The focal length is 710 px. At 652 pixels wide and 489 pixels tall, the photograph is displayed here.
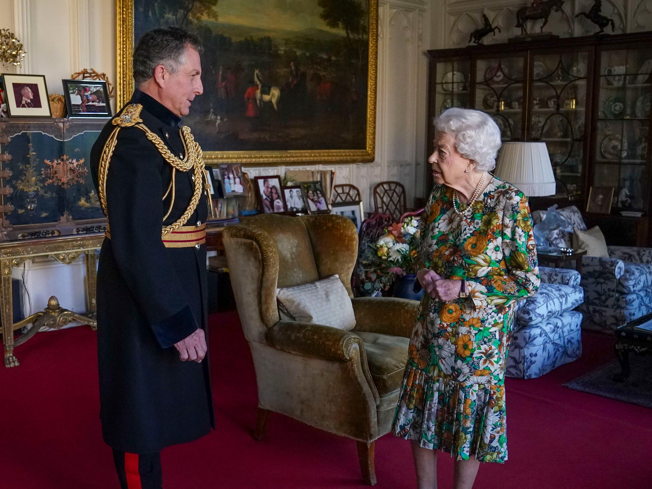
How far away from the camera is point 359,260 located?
4720mm

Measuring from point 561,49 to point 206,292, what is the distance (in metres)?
5.65

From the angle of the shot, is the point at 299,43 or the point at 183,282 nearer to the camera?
the point at 183,282

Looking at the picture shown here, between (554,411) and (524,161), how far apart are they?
1838 mm

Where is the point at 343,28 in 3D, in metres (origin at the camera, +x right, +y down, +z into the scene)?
(0.18, -2.23, 7.29)

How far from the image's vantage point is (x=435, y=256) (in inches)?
95.3

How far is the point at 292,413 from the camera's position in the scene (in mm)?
3240

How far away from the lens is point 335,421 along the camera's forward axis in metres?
3.07

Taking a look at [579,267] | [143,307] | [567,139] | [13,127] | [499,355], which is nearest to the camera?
[143,307]

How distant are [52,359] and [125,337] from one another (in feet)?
9.47

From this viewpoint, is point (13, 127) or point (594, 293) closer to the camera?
point (13, 127)

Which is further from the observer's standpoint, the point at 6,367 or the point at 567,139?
the point at 567,139

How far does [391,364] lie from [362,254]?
1715 millimetres

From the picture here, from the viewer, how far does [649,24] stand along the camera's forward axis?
22.1 ft

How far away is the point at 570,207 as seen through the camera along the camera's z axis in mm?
6202

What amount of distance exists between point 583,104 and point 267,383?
484cm

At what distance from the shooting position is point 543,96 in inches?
279

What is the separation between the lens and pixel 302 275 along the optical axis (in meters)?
3.45

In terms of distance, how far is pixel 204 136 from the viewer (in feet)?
20.7

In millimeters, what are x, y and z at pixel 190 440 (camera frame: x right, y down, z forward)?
(-428, 618, 2215)

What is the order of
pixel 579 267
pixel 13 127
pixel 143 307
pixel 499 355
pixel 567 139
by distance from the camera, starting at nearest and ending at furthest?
pixel 143 307
pixel 499 355
pixel 13 127
pixel 579 267
pixel 567 139

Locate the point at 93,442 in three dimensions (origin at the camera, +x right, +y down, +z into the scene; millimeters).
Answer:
(-1113, 949, 3358)

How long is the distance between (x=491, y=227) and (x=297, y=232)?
4.52 feet
